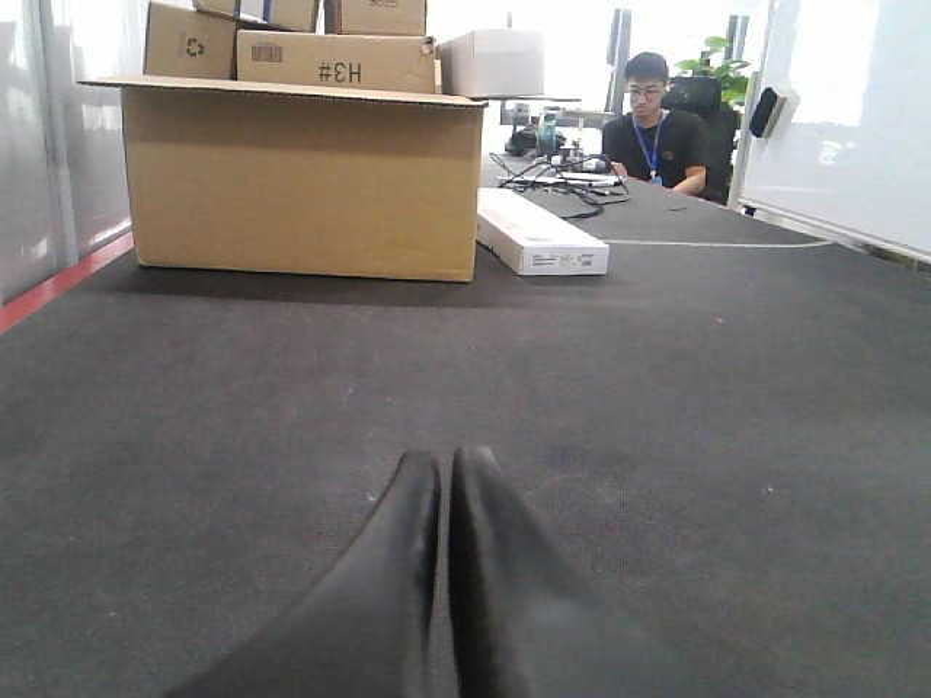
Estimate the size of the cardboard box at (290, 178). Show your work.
Real span ≈ 44.6 cm
Edge pixels: (126, 169), (476, 190)
Span in pixels = √((476 − 126)² + (190 − 169)²) = 351 px
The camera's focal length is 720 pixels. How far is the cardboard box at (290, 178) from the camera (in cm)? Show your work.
Depth = focal length × real span ÷ span in pixels = 720 × 44.6 ÷ 351 = 91.5 cm
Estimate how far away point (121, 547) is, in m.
0.404
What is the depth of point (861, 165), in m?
1.393
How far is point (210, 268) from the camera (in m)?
0.973
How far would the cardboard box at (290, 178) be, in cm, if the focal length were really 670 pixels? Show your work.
Depth = focal length × real span ÷ span in pixels = 670 × 44.6 ÷ 351 = 85.1 cm
